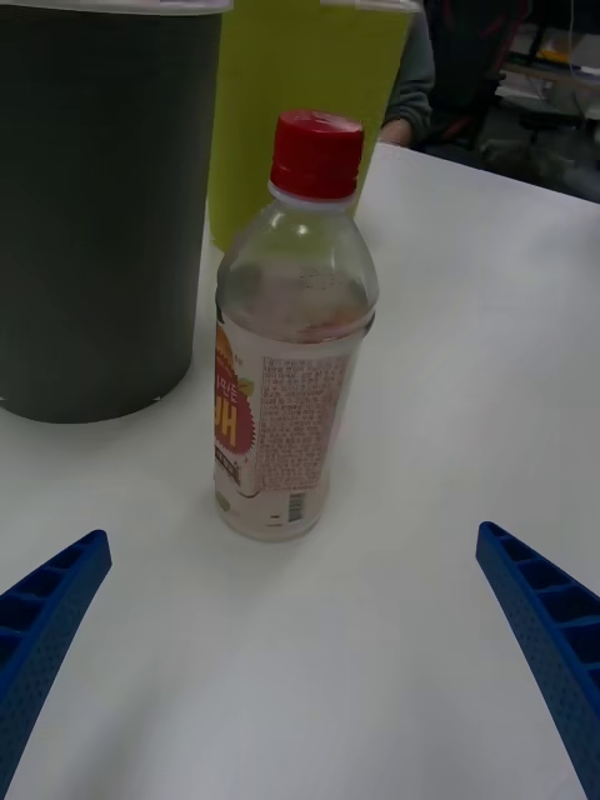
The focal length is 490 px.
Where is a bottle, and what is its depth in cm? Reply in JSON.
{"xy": [294, 306], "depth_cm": 18.0}
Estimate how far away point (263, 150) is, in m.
0.43
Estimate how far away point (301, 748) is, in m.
0.21
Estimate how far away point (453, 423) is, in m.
0.38
